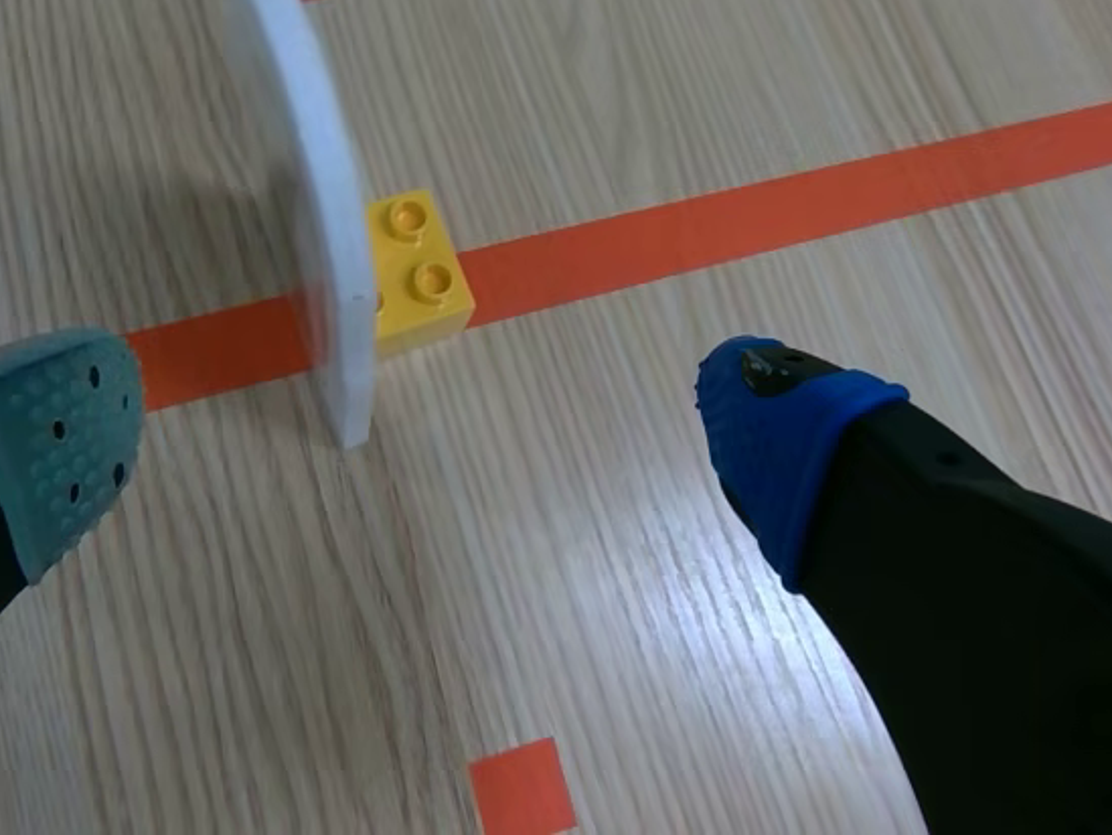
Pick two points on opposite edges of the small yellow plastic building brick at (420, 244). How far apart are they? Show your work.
Physical size ≈ 3.6 cm
Edge pixels: (417, 190), (426, 342)
Size in pixels = sqrt((426 - 417)^2 + (342 - 190)^2) = 152 px
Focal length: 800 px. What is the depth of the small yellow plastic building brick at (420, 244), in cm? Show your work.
Distance from the camera = focal length * physical size / size in pixels = 800 * 3.6 / 152 = 18.9 cm
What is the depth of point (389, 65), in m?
0.220
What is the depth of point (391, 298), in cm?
18.1
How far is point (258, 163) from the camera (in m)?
0.207
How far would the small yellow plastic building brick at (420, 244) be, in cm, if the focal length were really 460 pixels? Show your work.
Distance from the camera = focal length * physical size / size in pixels = 460 * 3.6 / 152 = 10.9 cm
